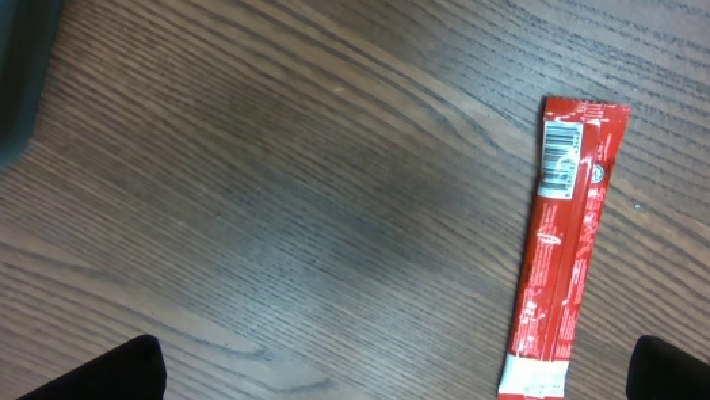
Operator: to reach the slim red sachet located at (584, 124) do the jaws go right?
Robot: Yes
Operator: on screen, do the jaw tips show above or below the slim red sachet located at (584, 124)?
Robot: Below
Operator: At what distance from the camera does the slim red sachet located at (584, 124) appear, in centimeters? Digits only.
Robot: 18.7
